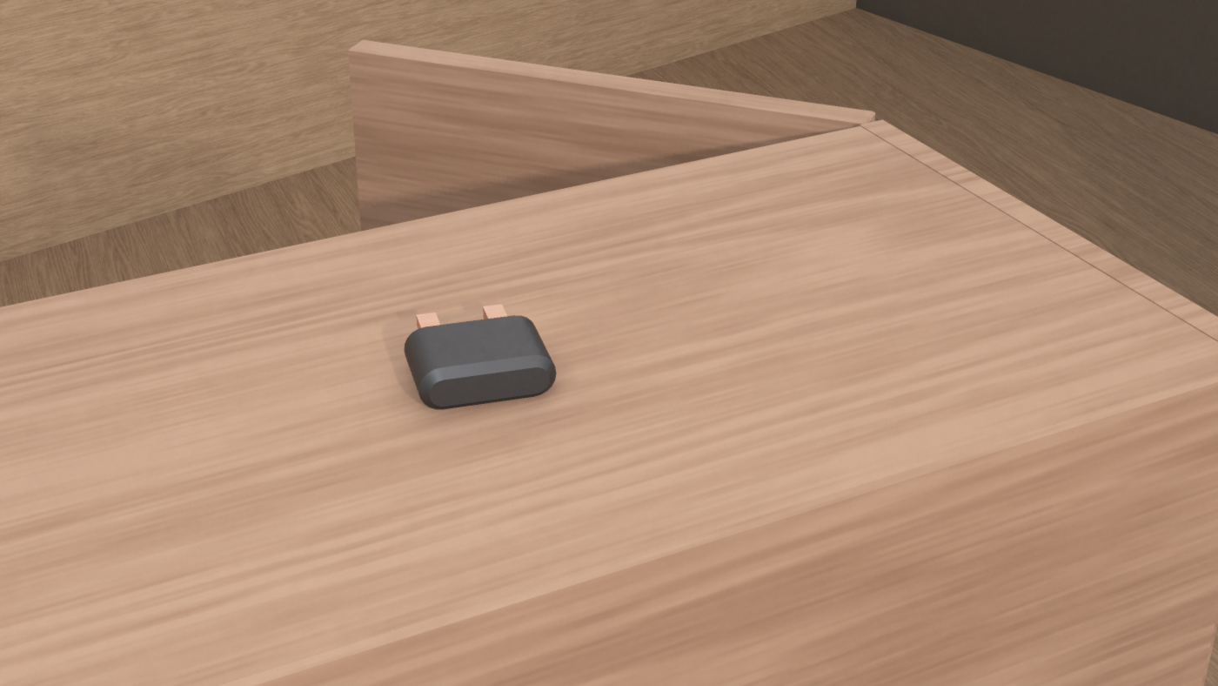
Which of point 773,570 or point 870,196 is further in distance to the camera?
point 870,196

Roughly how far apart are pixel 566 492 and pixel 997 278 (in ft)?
0.651

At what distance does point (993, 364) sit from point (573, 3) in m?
3.709

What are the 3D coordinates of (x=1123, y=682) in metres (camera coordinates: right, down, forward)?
(0.178, 0.117, 0.595)

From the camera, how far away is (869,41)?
460.0cm

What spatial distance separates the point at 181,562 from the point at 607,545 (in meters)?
0.114

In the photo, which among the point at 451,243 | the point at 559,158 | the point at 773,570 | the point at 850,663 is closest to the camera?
the point at 773,570

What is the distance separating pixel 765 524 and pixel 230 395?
173mm

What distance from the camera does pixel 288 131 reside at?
3.777 meters

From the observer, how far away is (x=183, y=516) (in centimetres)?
47.7

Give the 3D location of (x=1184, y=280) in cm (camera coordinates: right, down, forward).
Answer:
(114.0, -12.3, 341.5)

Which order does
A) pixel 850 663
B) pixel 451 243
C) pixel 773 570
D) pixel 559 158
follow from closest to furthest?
pixel 773 570
pixel 850 663
pixel 451 243
pixel 559 158

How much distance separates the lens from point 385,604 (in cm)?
44.4

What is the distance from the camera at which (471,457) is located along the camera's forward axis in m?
0.503

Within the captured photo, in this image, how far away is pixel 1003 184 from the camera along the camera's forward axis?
12.486 feet

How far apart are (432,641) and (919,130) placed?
3763mm

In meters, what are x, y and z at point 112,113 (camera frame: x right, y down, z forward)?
(-1.004, -0.464, 3.487)

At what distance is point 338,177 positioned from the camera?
3820 millimetres

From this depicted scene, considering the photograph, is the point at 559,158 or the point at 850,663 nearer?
the point at 850,663

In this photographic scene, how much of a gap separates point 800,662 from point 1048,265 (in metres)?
0.188

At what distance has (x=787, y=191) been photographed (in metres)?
0.665

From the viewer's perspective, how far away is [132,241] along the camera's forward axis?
11.605ft
